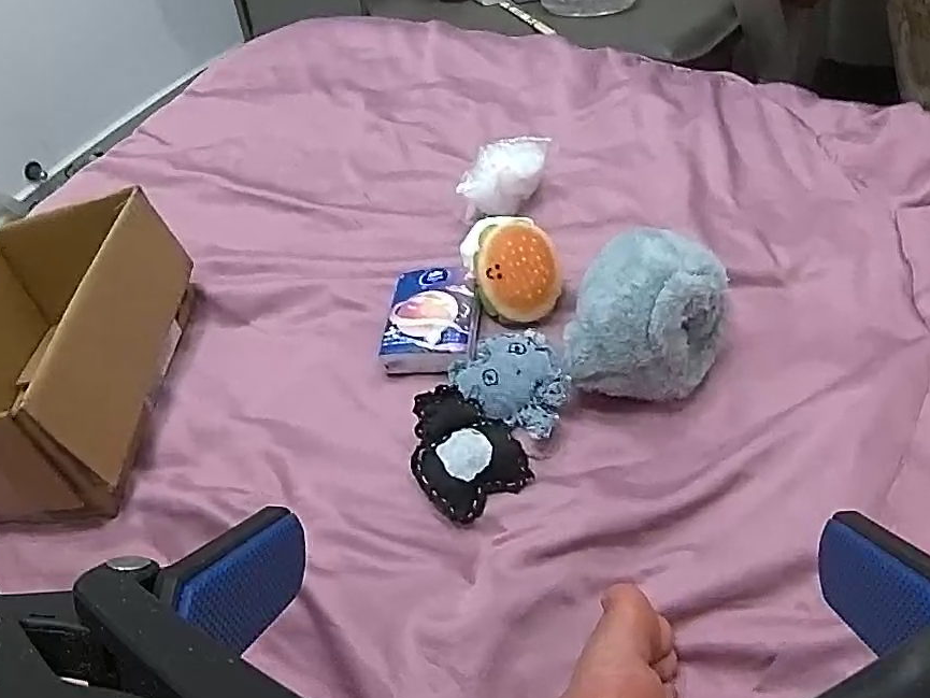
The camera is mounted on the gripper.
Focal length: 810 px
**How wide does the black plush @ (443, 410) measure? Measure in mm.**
Approximately 51 mm.

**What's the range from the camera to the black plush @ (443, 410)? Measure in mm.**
Approximately 407 mm.

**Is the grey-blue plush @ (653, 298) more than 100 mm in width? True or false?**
False.

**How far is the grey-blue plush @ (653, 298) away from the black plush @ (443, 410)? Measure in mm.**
Approximately 120 mm.

